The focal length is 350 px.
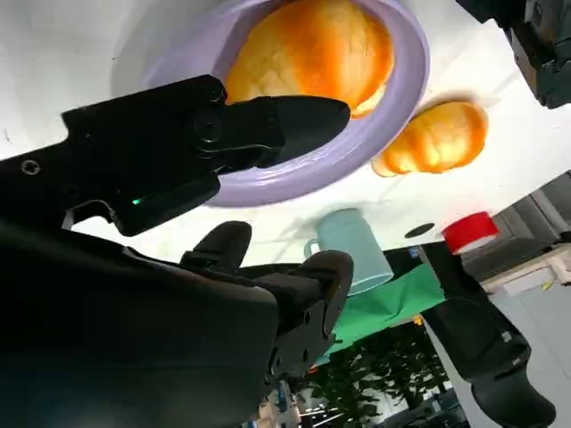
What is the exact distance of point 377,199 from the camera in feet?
1.499

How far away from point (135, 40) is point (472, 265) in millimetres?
2361

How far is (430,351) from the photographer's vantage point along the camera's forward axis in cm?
387.6

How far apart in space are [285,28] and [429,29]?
117mm

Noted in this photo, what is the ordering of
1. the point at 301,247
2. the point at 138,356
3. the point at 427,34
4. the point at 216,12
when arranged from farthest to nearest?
the point at 301,247
the point at 427,34
the point at 216,12
the point at 138,356

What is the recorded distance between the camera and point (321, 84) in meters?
0.171

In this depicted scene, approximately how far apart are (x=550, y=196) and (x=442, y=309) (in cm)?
139.7

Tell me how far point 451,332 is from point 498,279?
2.831ft

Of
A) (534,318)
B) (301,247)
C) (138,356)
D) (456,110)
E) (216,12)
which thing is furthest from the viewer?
(534,318)

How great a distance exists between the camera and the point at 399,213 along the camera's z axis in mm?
533

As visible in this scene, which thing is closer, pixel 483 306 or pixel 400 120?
pixel 400 120

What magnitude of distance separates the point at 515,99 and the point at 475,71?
90mm

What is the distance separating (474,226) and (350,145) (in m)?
0.478

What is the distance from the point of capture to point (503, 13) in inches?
7.15

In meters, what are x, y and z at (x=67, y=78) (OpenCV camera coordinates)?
(-0.114, -0.072, 0.180)

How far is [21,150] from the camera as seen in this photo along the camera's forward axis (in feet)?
0.684

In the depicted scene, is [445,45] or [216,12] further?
[445,45]

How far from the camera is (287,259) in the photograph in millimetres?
555

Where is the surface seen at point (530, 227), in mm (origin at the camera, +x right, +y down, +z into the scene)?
(1505, 64, 2132)

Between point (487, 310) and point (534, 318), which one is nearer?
point (487, 310)

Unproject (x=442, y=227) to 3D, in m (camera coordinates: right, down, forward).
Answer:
(0.307, 0.020, 0.686)

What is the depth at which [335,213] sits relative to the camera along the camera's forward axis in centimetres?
45.0

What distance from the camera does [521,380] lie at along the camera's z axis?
121.8 cm
